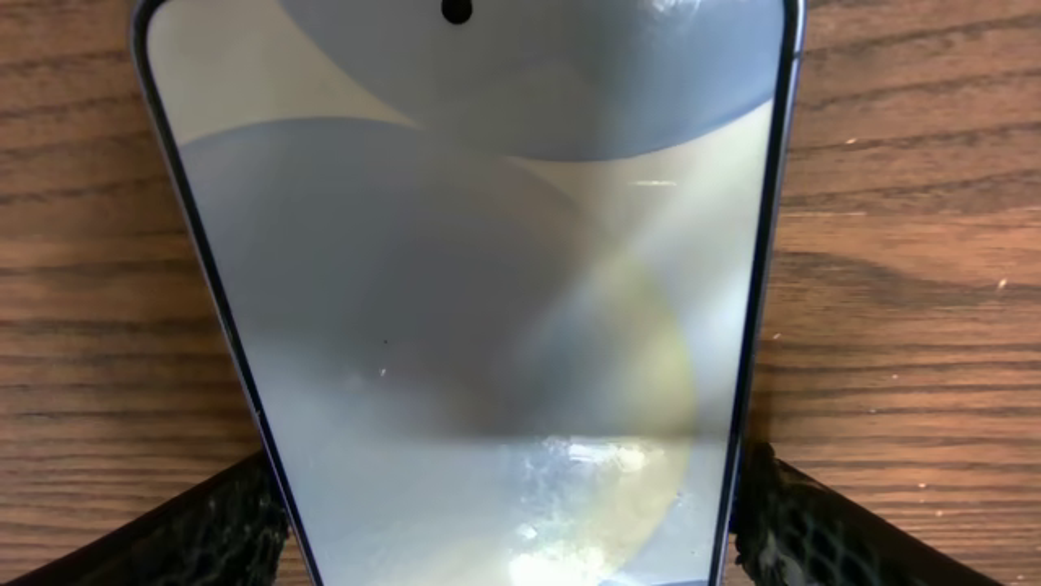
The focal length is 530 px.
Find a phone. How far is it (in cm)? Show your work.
Location: (487, 293)
Edges: (212, 292), (762, 292)
Size in the image = 762 - 212 = 550 px
Actual size ≈ 7.9 cm
Depth = focal length × actual size / size in the image = 530 × 7.9 / 550 = 7.6 cm
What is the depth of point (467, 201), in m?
0.068
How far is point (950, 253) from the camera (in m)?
0.079
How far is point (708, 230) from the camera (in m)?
0.070
